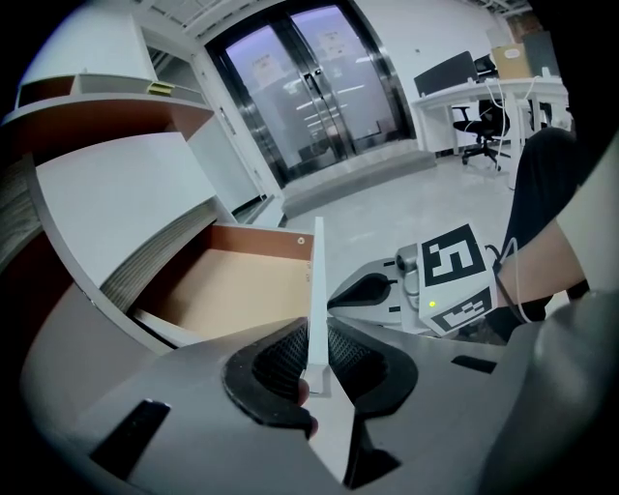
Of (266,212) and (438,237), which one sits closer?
(438,237)

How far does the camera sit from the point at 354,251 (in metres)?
0.86

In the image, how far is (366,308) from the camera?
0.536 ft

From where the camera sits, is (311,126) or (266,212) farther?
(311,126)

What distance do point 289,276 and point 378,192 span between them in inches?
54.05

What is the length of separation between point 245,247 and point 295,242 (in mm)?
91

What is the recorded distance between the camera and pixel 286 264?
0.24 m

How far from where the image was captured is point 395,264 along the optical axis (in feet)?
0.57

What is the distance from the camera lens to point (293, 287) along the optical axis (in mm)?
208

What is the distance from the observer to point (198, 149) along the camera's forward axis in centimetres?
136.8

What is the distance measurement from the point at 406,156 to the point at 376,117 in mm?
607

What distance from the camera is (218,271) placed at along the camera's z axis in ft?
0.68

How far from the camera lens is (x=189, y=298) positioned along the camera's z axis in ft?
0.52

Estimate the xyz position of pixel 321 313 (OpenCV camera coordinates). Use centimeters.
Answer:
(0.7, 5.4, 11.1)

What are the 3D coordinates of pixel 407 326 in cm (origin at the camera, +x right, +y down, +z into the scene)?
(8.9, 7.4, 11.2)

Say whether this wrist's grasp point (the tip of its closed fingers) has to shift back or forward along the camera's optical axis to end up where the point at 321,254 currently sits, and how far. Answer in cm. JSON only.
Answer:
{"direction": "forward", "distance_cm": 4.5}

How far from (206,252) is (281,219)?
1.34 meters

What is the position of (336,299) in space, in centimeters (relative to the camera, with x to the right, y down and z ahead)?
(3.3, 7.3, 19.6)

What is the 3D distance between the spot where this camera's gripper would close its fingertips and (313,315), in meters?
0.007

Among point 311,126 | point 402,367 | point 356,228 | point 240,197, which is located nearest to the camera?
point 402,367

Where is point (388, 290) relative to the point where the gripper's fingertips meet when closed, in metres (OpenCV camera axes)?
(0.082, -0.002, 0.049)

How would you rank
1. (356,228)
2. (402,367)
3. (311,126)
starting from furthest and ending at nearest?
1. (311,126)
2. (356,228)
3. (402,367)

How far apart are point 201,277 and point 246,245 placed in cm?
9.1

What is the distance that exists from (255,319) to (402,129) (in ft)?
7.69

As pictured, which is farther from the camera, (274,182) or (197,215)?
(274,182)

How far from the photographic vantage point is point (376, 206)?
112.0cm

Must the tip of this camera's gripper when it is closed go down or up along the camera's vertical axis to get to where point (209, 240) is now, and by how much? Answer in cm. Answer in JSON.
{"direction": "up", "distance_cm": 6.6}
